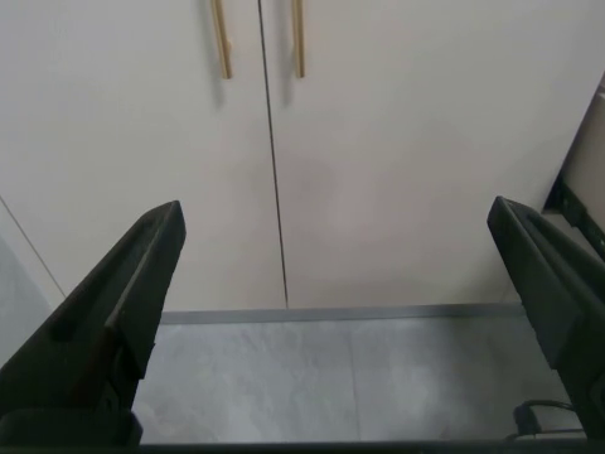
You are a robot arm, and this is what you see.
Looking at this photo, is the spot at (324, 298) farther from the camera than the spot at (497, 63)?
yes
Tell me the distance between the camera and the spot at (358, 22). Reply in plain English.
About 0.44m from the camera.
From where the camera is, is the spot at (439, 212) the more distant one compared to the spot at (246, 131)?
yes
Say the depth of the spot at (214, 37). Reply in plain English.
It's 0.45m away.
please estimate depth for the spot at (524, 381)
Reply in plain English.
Close to 0.76m.
